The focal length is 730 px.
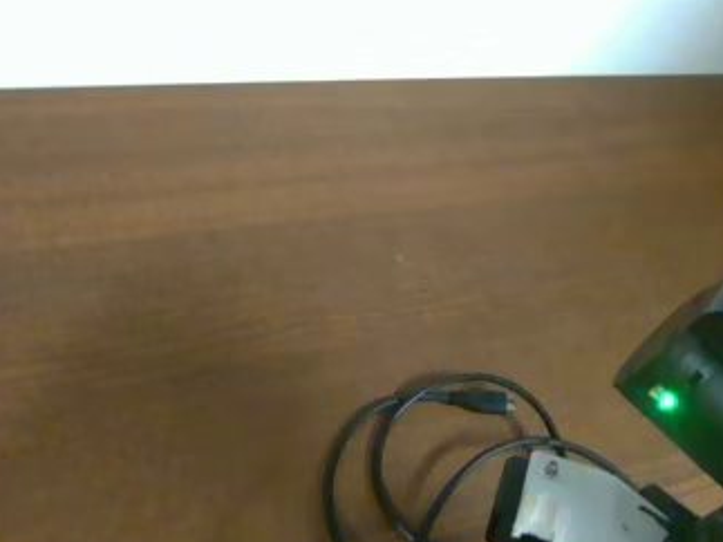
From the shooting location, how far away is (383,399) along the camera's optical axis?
0.470 metres

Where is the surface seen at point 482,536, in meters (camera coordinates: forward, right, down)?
(0.436, 0.073, 0.161)

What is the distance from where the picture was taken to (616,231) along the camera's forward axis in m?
0.646

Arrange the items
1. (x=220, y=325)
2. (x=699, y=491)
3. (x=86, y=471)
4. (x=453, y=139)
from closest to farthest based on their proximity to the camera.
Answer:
(x=86, y=471)
(x=220, y=325)
(x=699, y=491)
(x=453, y=139)

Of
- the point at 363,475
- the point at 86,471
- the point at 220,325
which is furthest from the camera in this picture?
the point at 220,325

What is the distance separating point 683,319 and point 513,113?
1.514 ft

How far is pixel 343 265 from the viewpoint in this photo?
530 mm

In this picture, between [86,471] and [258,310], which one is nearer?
[86,471]

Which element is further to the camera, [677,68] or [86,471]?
[677,68]

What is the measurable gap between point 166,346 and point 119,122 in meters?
0.196

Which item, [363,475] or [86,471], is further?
[363,475]

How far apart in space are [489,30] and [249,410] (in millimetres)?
427

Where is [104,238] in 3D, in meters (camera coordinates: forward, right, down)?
(0.482, -0.171, -0.021)

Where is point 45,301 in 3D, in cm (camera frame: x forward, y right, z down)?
(44.3, -19.3, 1.9)

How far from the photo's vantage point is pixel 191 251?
49.7 centimetres

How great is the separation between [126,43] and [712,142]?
606mm

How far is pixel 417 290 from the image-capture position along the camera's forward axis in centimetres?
53.8

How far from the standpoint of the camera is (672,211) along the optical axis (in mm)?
689

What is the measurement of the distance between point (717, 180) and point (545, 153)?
0.667 ft

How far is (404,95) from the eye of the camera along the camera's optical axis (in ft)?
2.200

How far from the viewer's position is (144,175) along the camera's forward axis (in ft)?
1.720

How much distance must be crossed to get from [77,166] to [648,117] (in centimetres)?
57.5

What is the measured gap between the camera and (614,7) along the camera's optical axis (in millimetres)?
711
